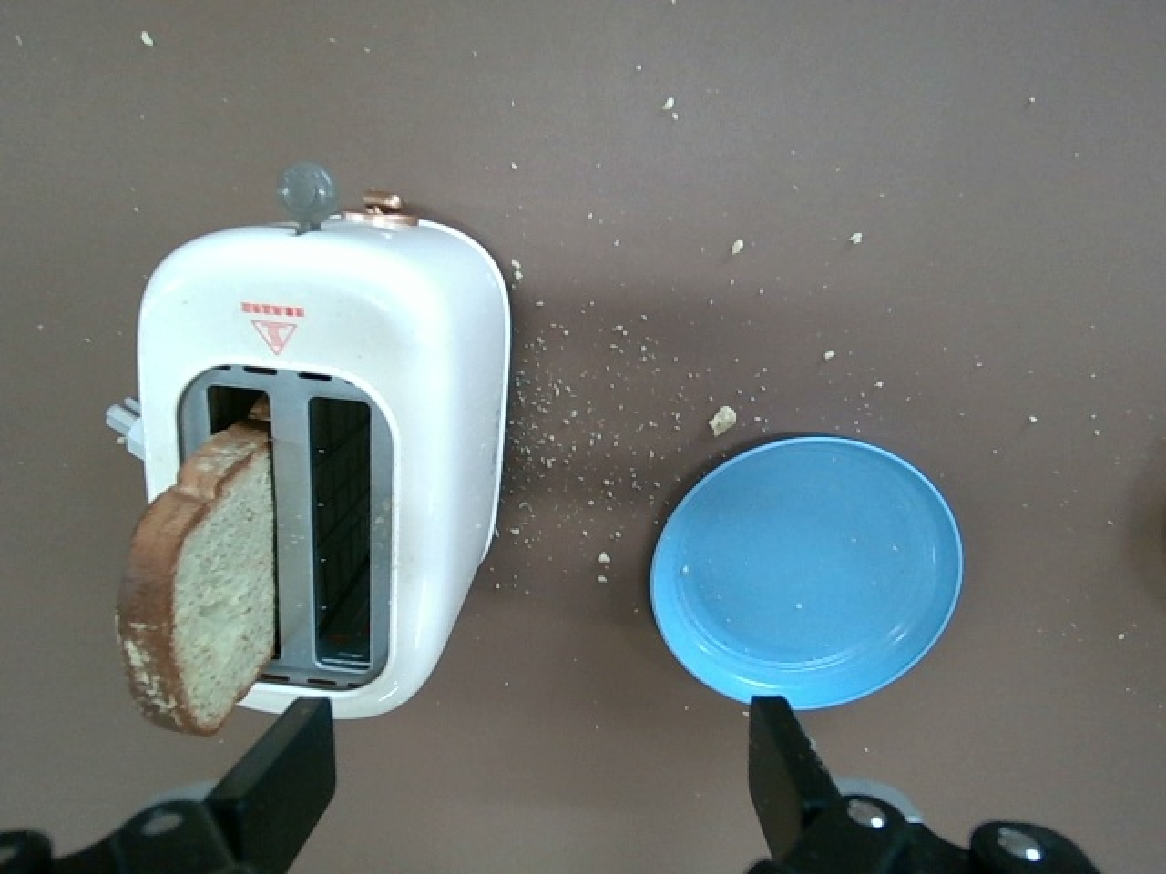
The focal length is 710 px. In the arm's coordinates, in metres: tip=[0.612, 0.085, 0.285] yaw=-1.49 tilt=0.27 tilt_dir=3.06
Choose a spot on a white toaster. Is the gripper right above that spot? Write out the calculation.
White toaster: pixel (345, 363)
Spot straight below the gripper: (592, 382)
Gap right in the picture ≈ -0.089 m
Gap up in the picture ≈ 0.052 m
Picture right, in the arm's axes = (cos(yaw), sin(yaw)) = (cos(-1.49), sin(-1.49)) = (0.081, -0.997)
Picture up, in the arm's axes = (-sin(yaw), cos(yaw)) = (0.997, 0.081)
Move = gap right × picture right + gap up × picture up = -0.089 × (0.081, -0.997) + 0.052 × (0.997, 0.081) = (0.045, 0.093) m
New position = tip + move = (0.612, 0.085) + (0.045, 0.093) = (0.657, 0.178) m
Length of the move = √(0.045² + 0.093²) = 0.103 m
Lined up (within 0.02 m)? 0.103 ≥ 0.02, so no
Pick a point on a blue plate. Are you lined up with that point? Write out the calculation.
Blue plate: pixel (809, 569)
Spot straight below the gripper: (592, 382)
Gap right in the picture ≈ 0.143 m
Gap up in the picture ≈ -0.127 m
Picture right, in the arm's axes = (cos(yaw), sin(yaw)) = (cos(-1.49), sin(-1.49)) = (0.081, -0.997)
Picture up, in the arm's axes = (-sin(yaw), cos(yaw)) = (0.997, 0.081)
Move = gap right × picture right + gap up × picture up = 0.143 × (0.081, -0.997) + (-0.127) × (0.997, 0.081) = (-0.115, -0.153) m
New position = tip + move = (0.612, 0.085) + (-0.115, -0.153) = (0.497, -0.068) m
Length of the move = √((-0.115)² + (-0.153)²) = 0.191 m
Lined up (within 0.02 m)? 0.191 ≥ 0.02, so no
